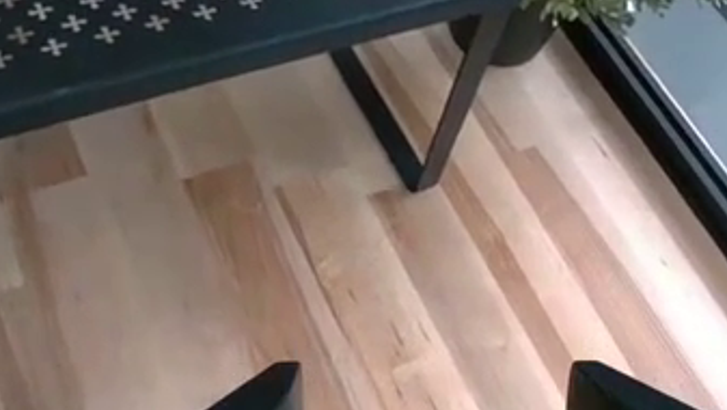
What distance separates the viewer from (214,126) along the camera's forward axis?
0.402 m

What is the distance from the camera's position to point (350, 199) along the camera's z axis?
1.277ft

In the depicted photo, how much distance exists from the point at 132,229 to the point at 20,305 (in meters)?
0.064

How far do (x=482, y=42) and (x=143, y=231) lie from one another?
19.2 cm

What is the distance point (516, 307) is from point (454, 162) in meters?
0.095

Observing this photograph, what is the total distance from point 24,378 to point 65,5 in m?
0.175

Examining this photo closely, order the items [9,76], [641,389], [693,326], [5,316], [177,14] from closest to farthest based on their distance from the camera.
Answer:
1. [641,389]
2. [9,76]
3. [177,14]
4. [5,316]
5. [693,326]

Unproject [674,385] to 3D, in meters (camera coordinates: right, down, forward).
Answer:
(0.165, 0.095, 0.359)

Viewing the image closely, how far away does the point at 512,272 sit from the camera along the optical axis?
38.0cm

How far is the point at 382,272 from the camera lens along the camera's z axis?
369 millimetres

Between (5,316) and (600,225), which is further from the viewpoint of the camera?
(600,225)

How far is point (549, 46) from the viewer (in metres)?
0.473

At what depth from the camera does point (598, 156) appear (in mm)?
432

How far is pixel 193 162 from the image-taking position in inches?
15.23

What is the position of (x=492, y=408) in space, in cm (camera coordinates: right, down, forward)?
(6.4, 10.1, 33.8)

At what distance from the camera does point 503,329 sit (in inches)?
14.25

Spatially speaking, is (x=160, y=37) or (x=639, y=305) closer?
(x=160, y=37)

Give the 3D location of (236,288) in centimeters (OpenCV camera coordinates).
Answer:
(-6.4, 4.2, 35.2)

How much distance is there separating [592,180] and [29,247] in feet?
1.029

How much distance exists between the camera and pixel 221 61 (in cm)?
23.2

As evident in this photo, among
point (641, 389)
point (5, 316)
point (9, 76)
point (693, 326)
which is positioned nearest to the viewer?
point (641, 389)

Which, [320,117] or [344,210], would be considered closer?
[344,210]

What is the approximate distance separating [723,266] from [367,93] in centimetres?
23.4
